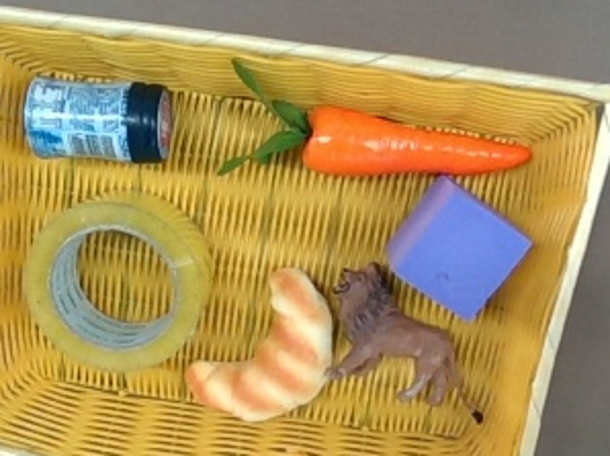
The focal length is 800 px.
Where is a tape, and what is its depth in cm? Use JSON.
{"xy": [103, 342], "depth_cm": 51.5}
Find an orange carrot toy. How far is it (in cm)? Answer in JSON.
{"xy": [344, 144], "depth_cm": 47.9}
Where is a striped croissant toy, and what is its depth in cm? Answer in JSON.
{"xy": [281, 379], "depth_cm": 53.0}
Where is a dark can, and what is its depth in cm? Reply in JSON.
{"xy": [121, 119], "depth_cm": 46.2}
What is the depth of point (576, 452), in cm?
58.4
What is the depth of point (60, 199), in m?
0.529
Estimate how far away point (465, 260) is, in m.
0.476
